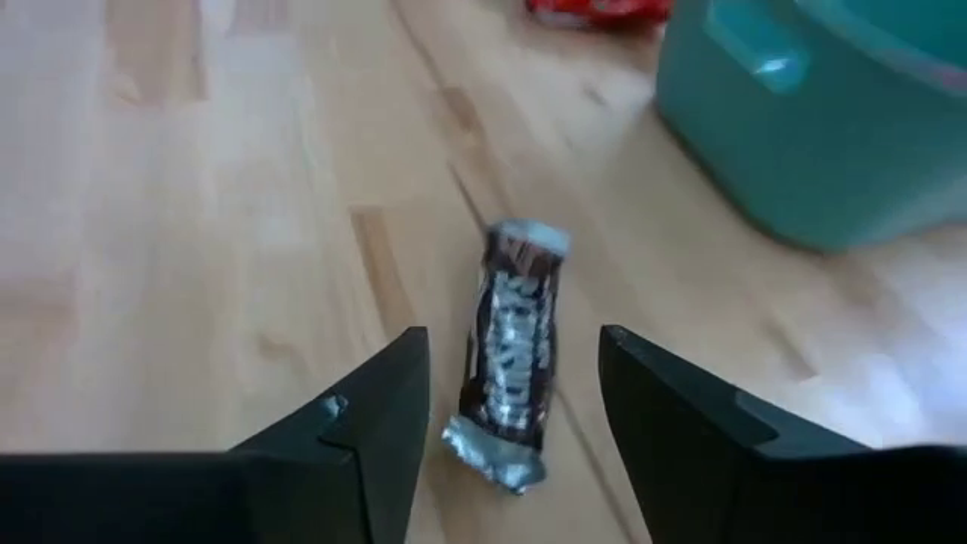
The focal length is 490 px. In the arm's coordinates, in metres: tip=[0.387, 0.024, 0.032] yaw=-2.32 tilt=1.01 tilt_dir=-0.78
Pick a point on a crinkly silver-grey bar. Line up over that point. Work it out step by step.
Crinkly silver-grey bar: at (514, 355)
Going straight down, the gripper lands at: (517, 391)
Offset right in the picture ≈ -0.001 m
Offset up in the picture ≈ 0.010 m
Picture right, in the arm's axes = (cos(yaw), sin(yaw)) = (cos(-2.32), sin(-2.32)) = (-0.681, -0.732)
Picture up, in the arm's axes = (-sin(yaw), cos(yaw)) = (0.732, -0.681)
Move = offset right * picture right + offset up * picture up = -0.001 * (-0.681, -0.732) + 0.010 * (0.732, -0.681) = (0.008, -0.006) m
Target = tip + move = (0.387, 0.024) + (0.008, -0.006) = (0.395, 0.018) m
Length of the move = sqrt(0.008^2 + (-0.006)^2) = 0.010 m
Already lined up (within 0.02 m)? 0.010 < 0.02, so yes
